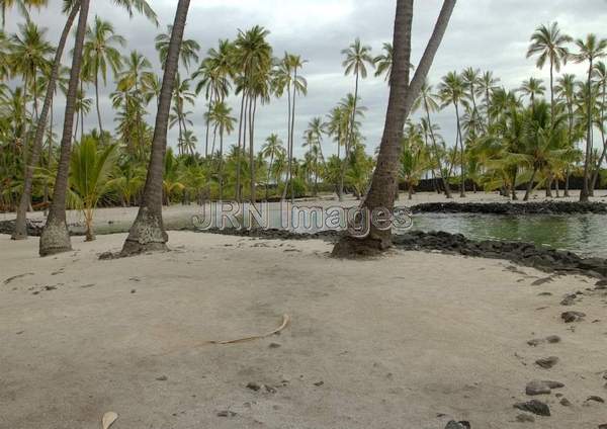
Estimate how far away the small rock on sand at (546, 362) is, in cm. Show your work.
Opposite edges: (535, 364), (558, 359)
True size ~ 17.1 cm
Size in pixels = sqrt((558 - 535)**2 + (364 - 359)**2) = 24 px
Focal length ~ 460 px
Distance = focal length * true size / size in pixels = 460 * 17.1 / 24 = 327.8 cm
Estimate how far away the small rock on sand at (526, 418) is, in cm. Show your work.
Opposite edges: (515, 418), (535, 418)
True size ~ 11.0 cm
Size in pixels = 535 - 515 = 20 px
Distance = focal length * true size / size in pixels = 460 * 11.0 / 20 = 253.0 cm
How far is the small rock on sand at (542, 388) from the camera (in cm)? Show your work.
Opposite edges: (524, 387), (563, 387)
True size ~ 24.3 cm
Size in pixels = 563 - 524 = 39 px
Distance = focal length * true size / size in pixels = 460 * 24.3 / 39 = 286.6 cm
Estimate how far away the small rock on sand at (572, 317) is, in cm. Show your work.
Opposite edges: (560, 317), (585, 315)
True size ~ 22.9 cm
Size in pixels = sqrt((585 - 560)**2 + (317 - 315)**2) = 25 px
Distance = focal length * true size / size in pixels = 460 * 22.9 / 25 = 421.4 cm
